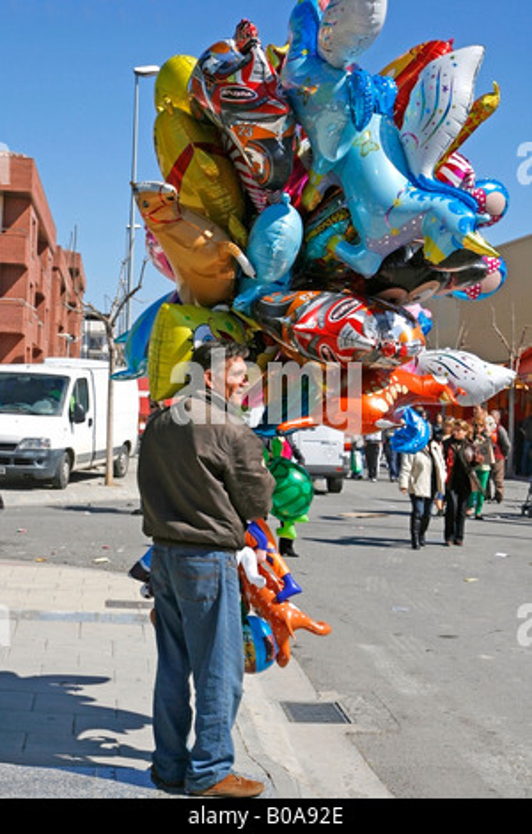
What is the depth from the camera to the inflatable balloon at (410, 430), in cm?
594.1
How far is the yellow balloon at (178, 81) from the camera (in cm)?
528.1
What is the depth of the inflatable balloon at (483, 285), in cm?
567.2
